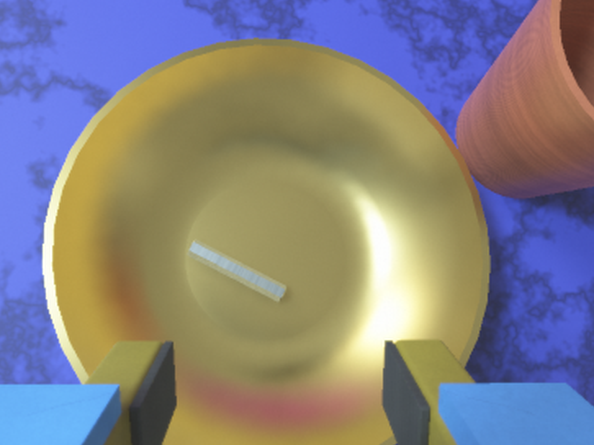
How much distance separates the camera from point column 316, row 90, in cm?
around 21.5 centimeters
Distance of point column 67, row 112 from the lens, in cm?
around 22.1 centimeters
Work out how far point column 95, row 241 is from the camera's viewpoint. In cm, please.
around 19.1 centimeters
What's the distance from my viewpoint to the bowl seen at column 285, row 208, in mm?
around 224 millimeters
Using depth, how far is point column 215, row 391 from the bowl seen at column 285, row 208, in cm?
around 8.1 centimeters
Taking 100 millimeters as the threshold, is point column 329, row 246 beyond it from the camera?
yep
